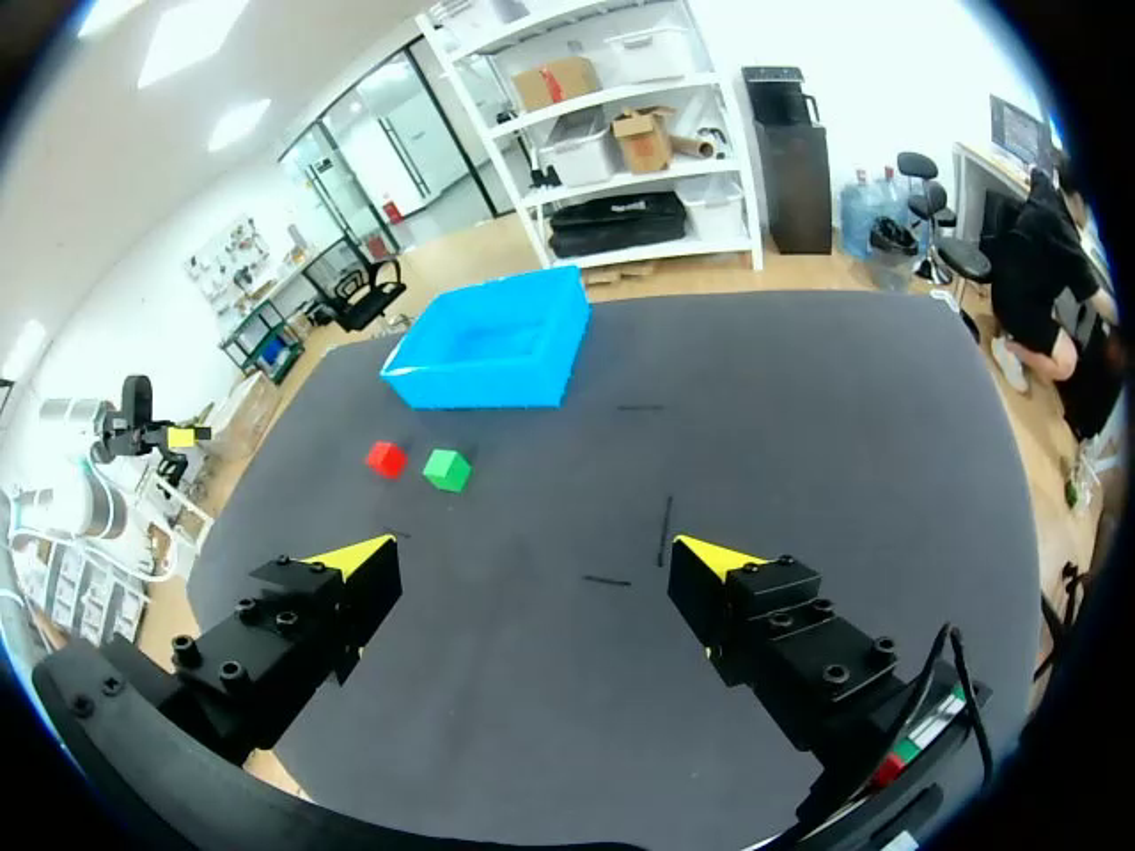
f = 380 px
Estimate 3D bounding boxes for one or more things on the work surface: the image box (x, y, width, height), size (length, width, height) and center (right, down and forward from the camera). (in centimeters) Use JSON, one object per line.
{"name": "green cube", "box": [422, 449, 50, 44], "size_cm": [3.3, 3.3, 2.8], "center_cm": [-11.7, 4.9, 35.7]}

